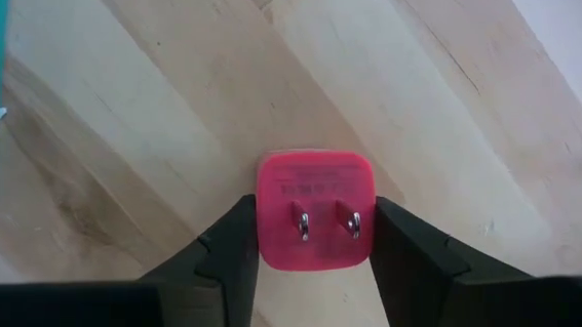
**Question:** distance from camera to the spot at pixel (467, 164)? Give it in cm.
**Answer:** 14.5

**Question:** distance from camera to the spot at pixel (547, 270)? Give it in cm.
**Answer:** 15.5

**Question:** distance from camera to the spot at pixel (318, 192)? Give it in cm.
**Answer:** 9.6

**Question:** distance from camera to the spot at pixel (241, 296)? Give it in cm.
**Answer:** 7.6

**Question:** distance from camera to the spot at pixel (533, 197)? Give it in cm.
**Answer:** 15.1

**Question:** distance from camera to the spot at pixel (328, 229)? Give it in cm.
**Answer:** 9.6

